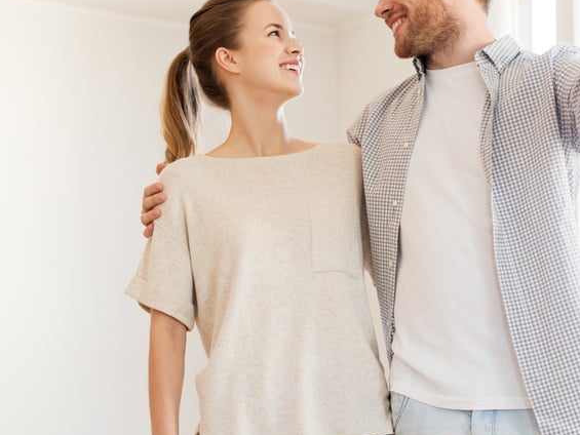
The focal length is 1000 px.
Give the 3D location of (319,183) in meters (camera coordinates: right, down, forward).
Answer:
(0.05, -0.06, 1.66)

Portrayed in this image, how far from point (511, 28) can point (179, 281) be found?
227 centimetres

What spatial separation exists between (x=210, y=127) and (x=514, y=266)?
8.90 feet

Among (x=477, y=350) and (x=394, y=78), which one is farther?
(x=394, y=78)

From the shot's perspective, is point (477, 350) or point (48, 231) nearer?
point (477, 350)

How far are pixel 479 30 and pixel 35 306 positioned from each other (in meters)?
2.42

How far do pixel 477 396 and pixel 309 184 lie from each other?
448 mm

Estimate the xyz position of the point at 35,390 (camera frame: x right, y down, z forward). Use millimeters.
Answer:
(-914, 622, 3665)

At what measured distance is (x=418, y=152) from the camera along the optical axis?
1614 mm

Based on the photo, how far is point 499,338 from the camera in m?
1.47

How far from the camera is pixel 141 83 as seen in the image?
3.98 metres

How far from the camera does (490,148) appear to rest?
1.51 metres

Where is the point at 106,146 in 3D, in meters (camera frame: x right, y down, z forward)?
(-0.70, -0.27, 3.88)

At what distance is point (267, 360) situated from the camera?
4.96ft

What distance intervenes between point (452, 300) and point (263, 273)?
291mm

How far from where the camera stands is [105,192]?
3.86m

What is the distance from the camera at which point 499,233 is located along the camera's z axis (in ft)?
4.86

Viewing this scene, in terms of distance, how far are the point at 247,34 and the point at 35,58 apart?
2.21 metres

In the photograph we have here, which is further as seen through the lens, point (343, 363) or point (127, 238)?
point (127, 238)

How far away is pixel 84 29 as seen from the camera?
390 centimetres

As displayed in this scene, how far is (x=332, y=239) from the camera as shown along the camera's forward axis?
1.59 metres
